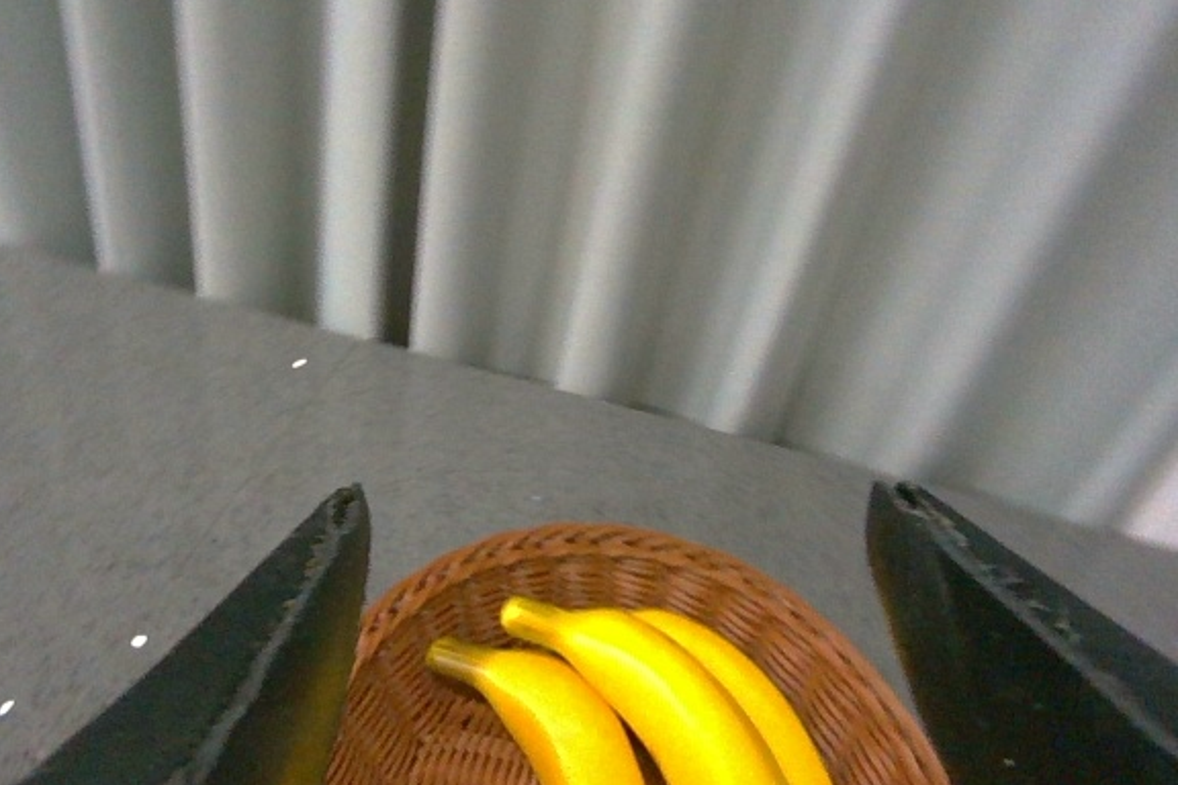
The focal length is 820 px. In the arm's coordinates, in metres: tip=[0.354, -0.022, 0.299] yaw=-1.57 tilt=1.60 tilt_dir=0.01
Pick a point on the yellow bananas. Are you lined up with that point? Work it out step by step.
Yellow bananas: at (657, 704)
Spot straight below the gripper: below the picture
Offset right in the picture ≈ 0.071 m
Offset up in the picture ≈ 0.139 m
Picture right, in the arm's axes = (cos(yaw), sin(yaw)) = (cos(-1.57), sin(-1.57)) = (0.001, -1.000)
Picture up, in the arm's axes = (-sin(yaw), cos(yaw)) = (1.000, 0.001)
Move = offset right · picture right + offset up · picture up = 0.071 · (0.001, -1.000) + 0.139 · (1.000, 0.001) = (0.139, -0.071) m
Goal = tip + move = (0.354, -0.022) + (0.139, -0.071) = (0.493, -0.093) m
Distance to move = √(0.139² + (-0.071)²) = 0.156 m
Lined up (within 0.02 m)? 0.156 ≥ 0.02, so no
